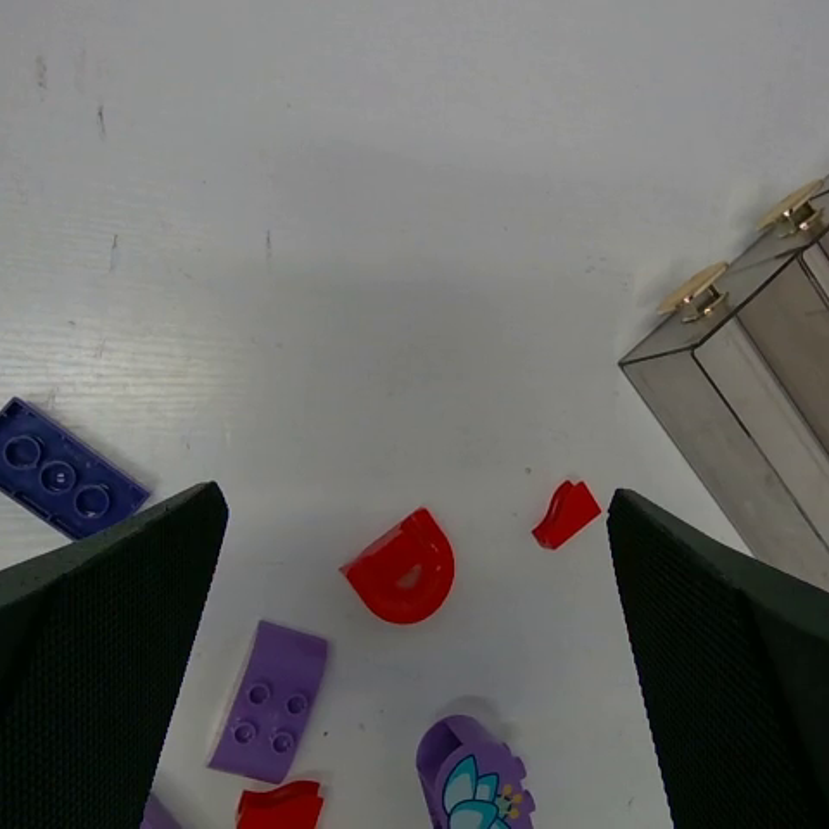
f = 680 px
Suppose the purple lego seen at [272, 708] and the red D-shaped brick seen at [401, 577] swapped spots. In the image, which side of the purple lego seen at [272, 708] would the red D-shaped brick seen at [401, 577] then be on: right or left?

Left.

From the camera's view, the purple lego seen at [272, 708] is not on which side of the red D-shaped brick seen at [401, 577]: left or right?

Right.

